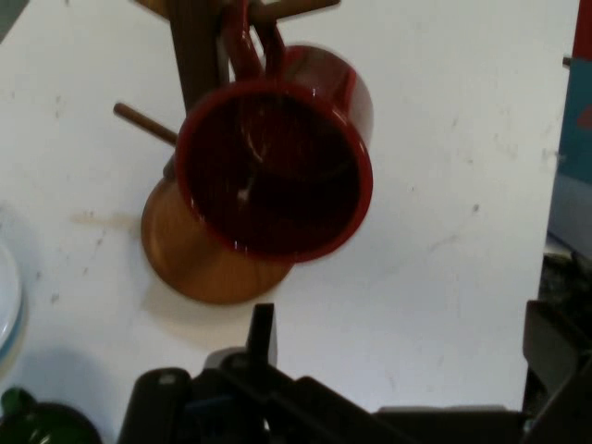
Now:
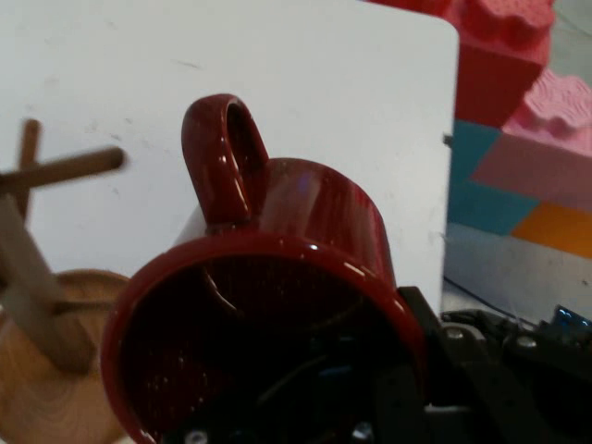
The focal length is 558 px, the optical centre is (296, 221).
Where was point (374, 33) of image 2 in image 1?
out of view
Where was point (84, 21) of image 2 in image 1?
out of view
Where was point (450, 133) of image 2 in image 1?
[569, 55]
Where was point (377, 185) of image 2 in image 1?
[494, 102]
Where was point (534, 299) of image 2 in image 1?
out of view
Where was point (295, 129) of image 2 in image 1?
[417, 45]
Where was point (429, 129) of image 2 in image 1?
[550, 51]
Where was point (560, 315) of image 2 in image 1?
out of view
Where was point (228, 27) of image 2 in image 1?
out of view
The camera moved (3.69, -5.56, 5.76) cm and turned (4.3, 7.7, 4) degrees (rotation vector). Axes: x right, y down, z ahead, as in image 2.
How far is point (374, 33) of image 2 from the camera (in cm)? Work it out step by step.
In image 1: out of view, so can't triangulate
Depth by eye ≈ 67.9 cm
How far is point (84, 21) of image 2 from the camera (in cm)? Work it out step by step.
In image 1: out of view, so can't triangulate
Depth by eye ≈ 63.0 cm
